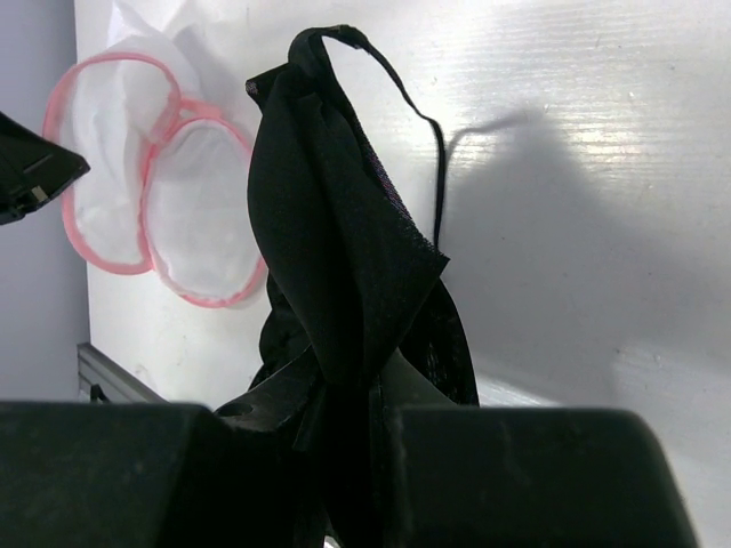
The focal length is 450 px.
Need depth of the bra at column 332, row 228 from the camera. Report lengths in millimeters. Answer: I'd estimate 104mm.
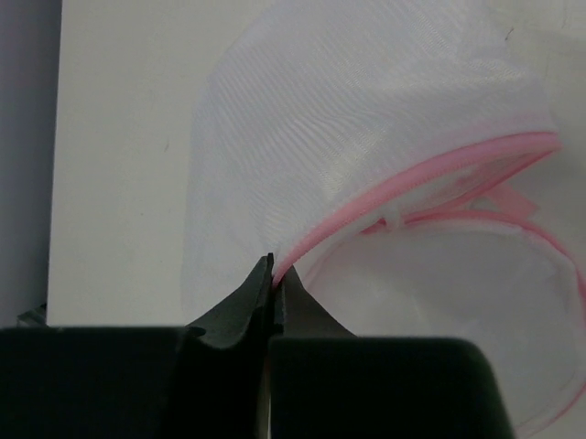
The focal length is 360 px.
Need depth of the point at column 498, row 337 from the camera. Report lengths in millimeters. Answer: I'd estimate 190mm.
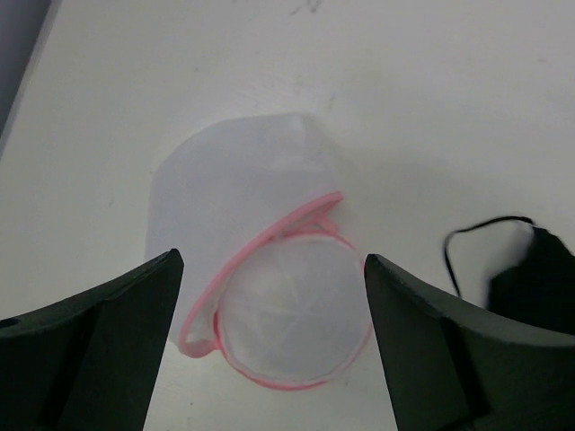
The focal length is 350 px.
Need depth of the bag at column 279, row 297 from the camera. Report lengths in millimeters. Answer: I'd estimate 341mm.
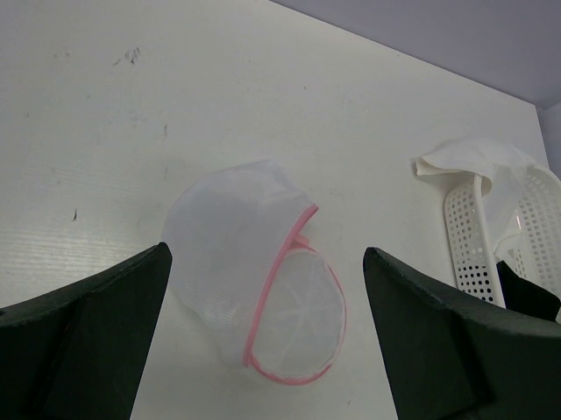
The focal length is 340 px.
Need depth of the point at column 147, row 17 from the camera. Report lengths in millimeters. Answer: I'd estimate 450mm.
